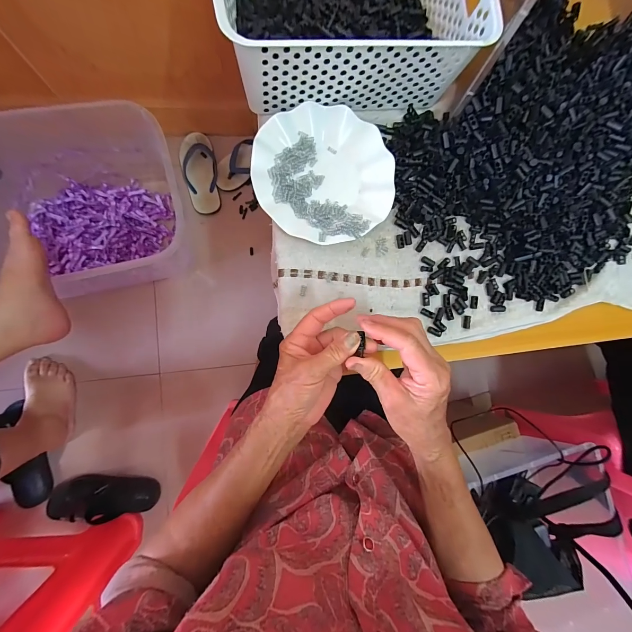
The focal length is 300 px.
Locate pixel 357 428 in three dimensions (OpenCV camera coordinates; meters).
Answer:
(0.060, 0.162, 0.429)

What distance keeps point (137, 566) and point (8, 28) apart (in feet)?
2.940

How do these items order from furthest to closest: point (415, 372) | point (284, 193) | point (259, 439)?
point (284, 193)
point (259, 439)
point (415, 372)

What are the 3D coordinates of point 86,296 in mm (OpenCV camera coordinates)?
(-611, -51, 795)

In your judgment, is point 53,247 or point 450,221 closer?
point 450,221

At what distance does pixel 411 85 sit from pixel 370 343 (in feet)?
1.115

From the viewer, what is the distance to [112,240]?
771 millimetres

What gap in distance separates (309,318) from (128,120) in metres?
0.840

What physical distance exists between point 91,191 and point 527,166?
37.86 inches

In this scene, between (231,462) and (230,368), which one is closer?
(231,462)

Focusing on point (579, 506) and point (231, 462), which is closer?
point (231, 462)

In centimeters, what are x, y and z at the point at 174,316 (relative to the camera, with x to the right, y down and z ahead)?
(-40.3, 0.1, 85.3)

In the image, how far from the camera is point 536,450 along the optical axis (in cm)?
61.2

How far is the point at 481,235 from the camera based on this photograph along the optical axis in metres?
0.432

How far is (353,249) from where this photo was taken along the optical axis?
1.336 ft

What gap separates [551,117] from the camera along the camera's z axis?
1.236ft

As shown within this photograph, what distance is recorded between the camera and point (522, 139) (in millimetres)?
388

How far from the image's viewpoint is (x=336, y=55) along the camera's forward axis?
0.323m

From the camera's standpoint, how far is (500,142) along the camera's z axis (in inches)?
15.07

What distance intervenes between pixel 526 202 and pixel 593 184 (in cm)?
8.6

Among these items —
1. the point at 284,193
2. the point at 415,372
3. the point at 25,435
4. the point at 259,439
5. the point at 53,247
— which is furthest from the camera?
the point at 53,247

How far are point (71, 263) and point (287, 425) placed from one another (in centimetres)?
77.0

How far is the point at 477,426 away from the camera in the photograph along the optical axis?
0.870 m
